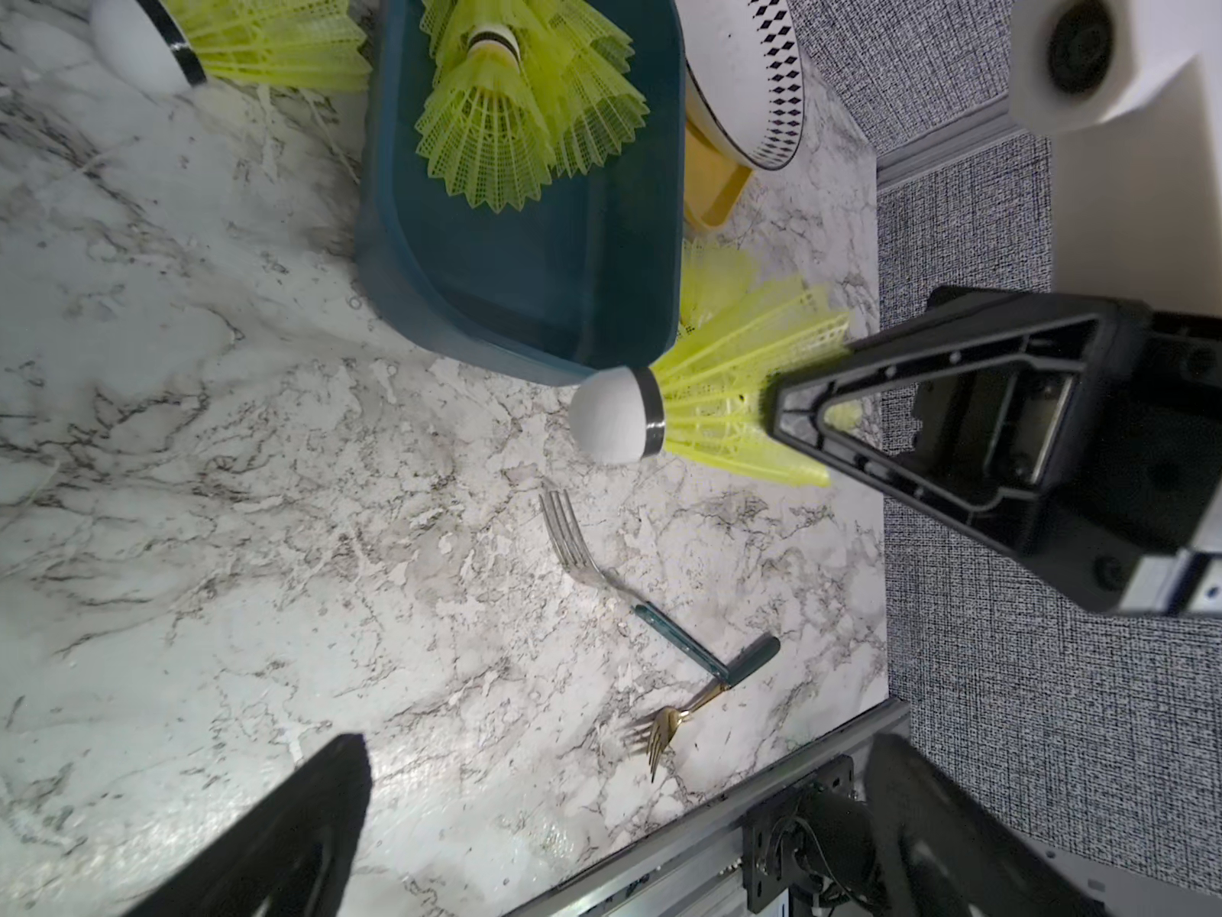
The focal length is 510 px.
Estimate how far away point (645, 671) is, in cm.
34.6
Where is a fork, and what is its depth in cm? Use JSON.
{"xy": [651, 737], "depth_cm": 34.7}
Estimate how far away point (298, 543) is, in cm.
21.0
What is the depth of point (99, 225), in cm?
17.5
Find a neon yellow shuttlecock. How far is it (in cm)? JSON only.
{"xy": [483, 125], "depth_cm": 23.4}
